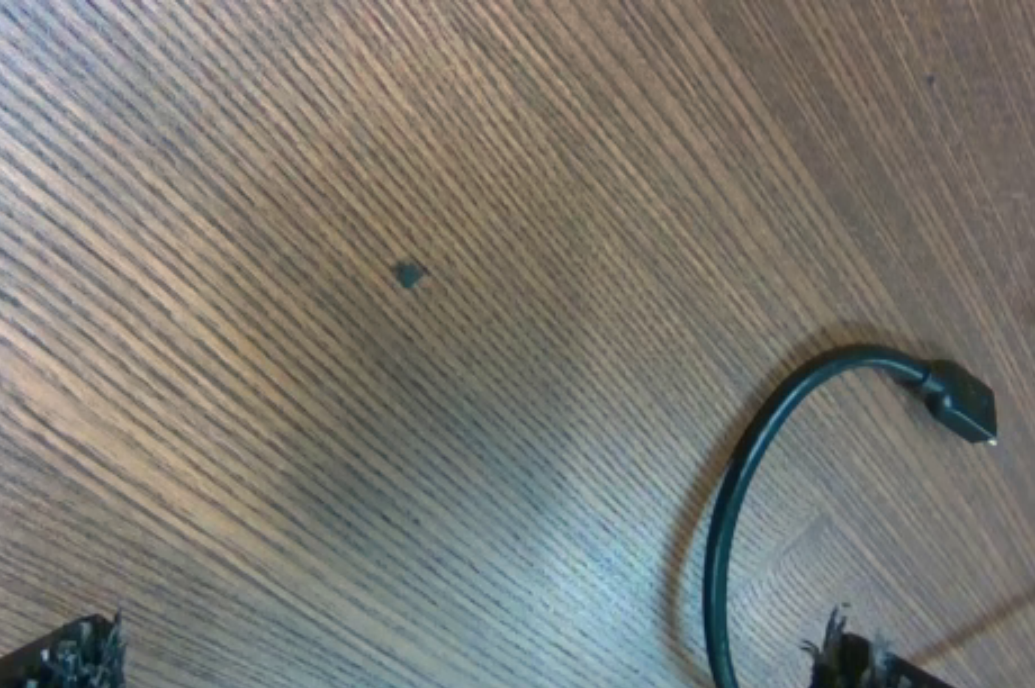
How far should the jaws open to grab the small plug near [959, 401]? Answer in a sentence. -> The estimated width of the small plug near [959, 401] is 0.016m.
